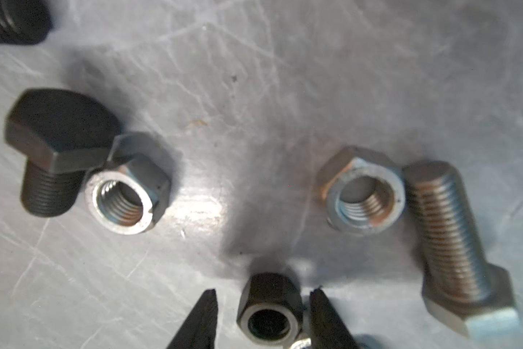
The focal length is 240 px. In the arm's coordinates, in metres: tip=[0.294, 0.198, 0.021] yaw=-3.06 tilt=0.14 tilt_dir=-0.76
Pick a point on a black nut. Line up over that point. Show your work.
Black nut: pixel (269, 315)
Where the gripper would land: (265, 304)
Gap right in the image ≈ 0.001 m
Gap up in the image ≈ -0.007 m
Image right, in the arm's axes = (cos(yaw), sin(yaw)) = (cos(-3.06), sin(-3.06)) = (-0.997, -0.082)
Image up, in the arm's axes = (-sin(yaw), cos(yaw)) = (0.082, -0.997)
Move = gap right * image right + gap up * image up = 0.001 * (-0.997, -0.082) + (-0.007) * (0.082, -0.997) = (-0.002, 0.007) m
Target = tip + move = (0.294, 0.198) + (-0.002, 0.007) = (0.292, 0.205) m
Length of the move = sqrt((-0.002)^2 + 0.007^2) = 0.007 m
Lined up before the move (within 0.02 m)? 0.007 < 0.02, so yes
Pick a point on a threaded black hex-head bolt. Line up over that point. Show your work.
Threaded black hex-head bolt: pixel (61, 128)
Where the gripper would land: (265, 304)
Gap right in the image ≈ -0.055 m
Gap up in the image ≈ 0.066 m
Image right, in the arm's axes = (cos(yaw), sin(yaw)) = (cos(-3.06), sin(-3.06)) = (-0.997, -0.082)
Image up, in the arm's axes = (-sin(yaw), cos(yaw)) = (0.082, -0.997)
Move = gap right * image right + gap up * image up = -0.055 * (-0.997, -0.082) + 0.066 * (0.082, -0.997) = (0.060, -0.061) m
Target = tip + move = (0.294, 0.198) + (0.060, -0.061) = (0.354, 0.137) m
Length of the move = sqrt(0.060^2 + (-0.061)^2) = 0.086 m
Lined up before the move (within 0.02 m)? 0.086 >= 0.02, so no
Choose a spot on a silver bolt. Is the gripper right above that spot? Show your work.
Silver bolt: pixel (467, 286)
Where the gripper would land: (265, 304)
Gap right in the image ≈ 0.064 m
Gap up in the image ≈ 0.021 m
Image right, in the arm's axes = (cos(yaw), sin(yaw)) = (cos(-3.06), sin(-3.06)) = (-0.997, -0.082)
Image up, in the arm's axes = (-sin(yaw), cos(yaw)) = (0.082, -0.997)
Move = gap right * image right + gap up * image up = 0.064 * (-0.997, -0.082) + 0.021 * (0.082, -0.997) = (-0.062, -0.026) m
Target = tip + move = (0.294, 0.198) + (-0.062, -0.026) = (0.232, 0.172) m
Length of the move = sqrt((-0.062)^2 + (-0.026)^2) = 0.067 m
Lined up (within 0.02 m)? 0.067 >= 0.02, so no
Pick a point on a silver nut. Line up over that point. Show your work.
Silver nut: pixel (126, 211)
Where the gripper would land: (265, 304)
Gap right in the image ≈ -0.051 m
Gap up in the image ≈ 0.034 m
Image right, in the arm's axes = (cos(yaw), sin(yaw)) = (cos(-3.06), sin(-3.06)) = (-0.997, -0.082)
Image up, in the arm's axes = (-sin(yaw), cos(yaw)) = (0.082, -0.997)
Move = gap right * image right + gap up * image up = -0.051 * (-0.997, -0.082) + 0.034 * (0.082, -0.997) = (0.054, -0.030) m
Target = tip + move = (0.294, 0.198) + (0.054, -0.030) = (0.348, 0.168) m
Length of the move = sqrt(0.054^2 + (-0.030)^2) = 0.062 m
Lined up before the move (within 0.02 m)? 0.062 >= 0.02, so no
